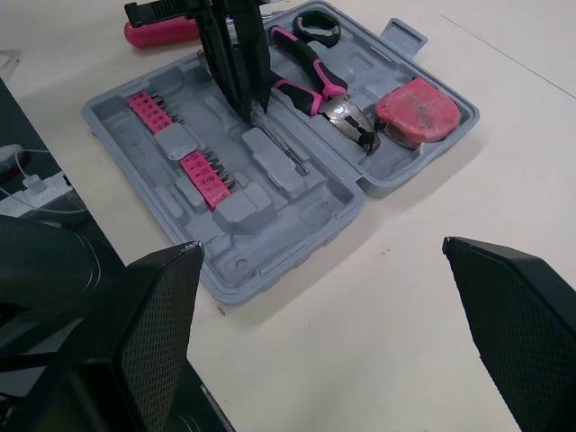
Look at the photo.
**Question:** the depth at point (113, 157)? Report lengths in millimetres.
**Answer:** Approximately 252mm

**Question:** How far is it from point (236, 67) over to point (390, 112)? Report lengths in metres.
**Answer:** Approximately 0.123m

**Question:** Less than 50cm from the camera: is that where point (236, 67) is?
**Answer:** Yes

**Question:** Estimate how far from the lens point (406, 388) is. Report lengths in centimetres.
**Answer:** Approximately 20.4cm

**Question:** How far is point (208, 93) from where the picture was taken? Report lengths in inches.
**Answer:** Approximately 11.7in

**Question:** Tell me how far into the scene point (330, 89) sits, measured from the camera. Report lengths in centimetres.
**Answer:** Approximately 28.9cm

